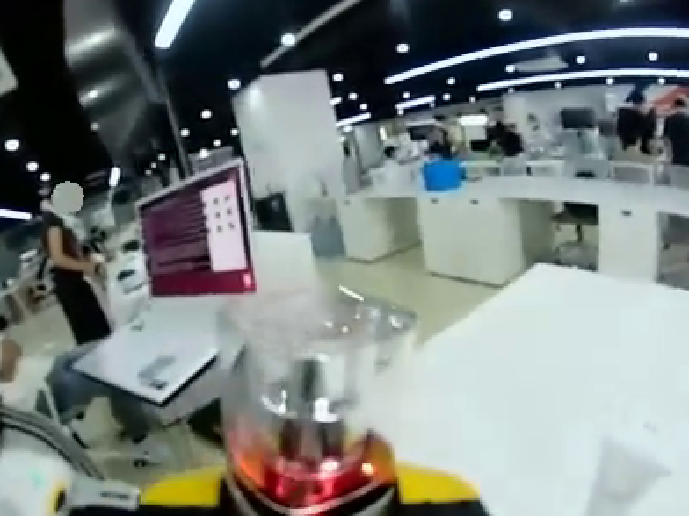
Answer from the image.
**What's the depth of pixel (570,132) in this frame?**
4.54 m

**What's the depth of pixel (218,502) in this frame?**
0.07 m

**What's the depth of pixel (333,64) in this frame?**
4.72 m

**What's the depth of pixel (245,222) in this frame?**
0.57 m

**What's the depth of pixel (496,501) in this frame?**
0.34 m

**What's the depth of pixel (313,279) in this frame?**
2.18 m

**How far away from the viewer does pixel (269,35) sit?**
3.47 m

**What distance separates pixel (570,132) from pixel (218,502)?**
5.98 m

